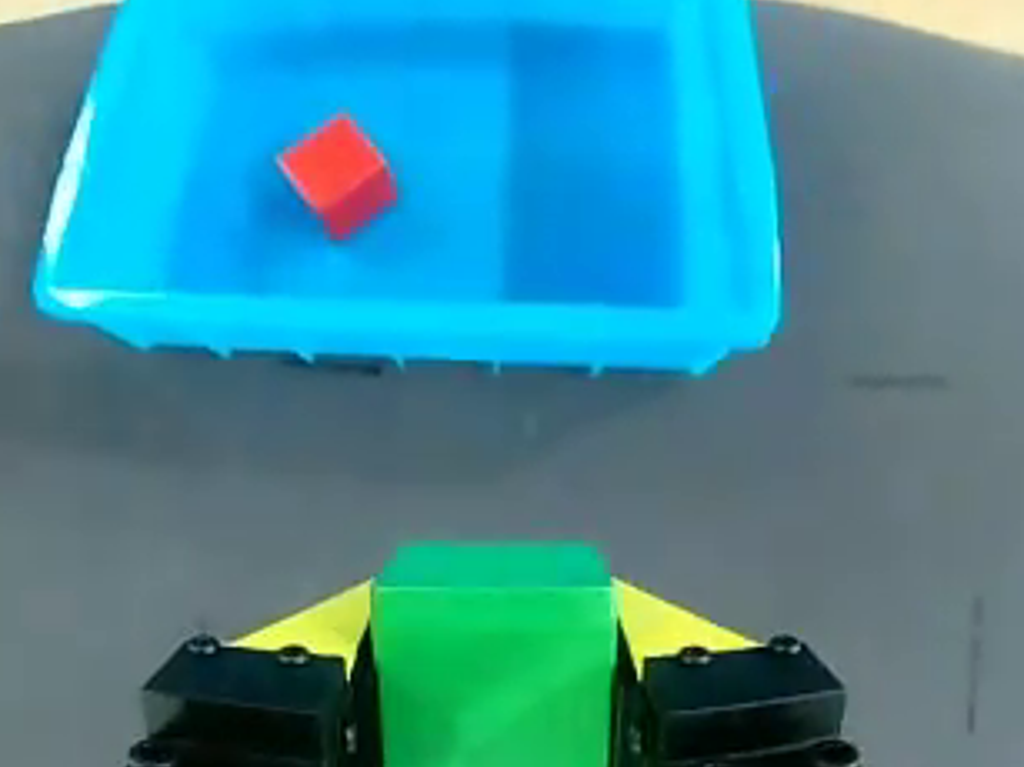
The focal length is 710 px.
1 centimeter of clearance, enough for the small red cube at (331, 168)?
no

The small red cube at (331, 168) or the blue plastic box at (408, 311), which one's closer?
the blue plastic box

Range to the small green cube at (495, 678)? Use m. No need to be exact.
0.09 meters

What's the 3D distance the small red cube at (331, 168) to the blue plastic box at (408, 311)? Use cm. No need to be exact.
8 centimeters

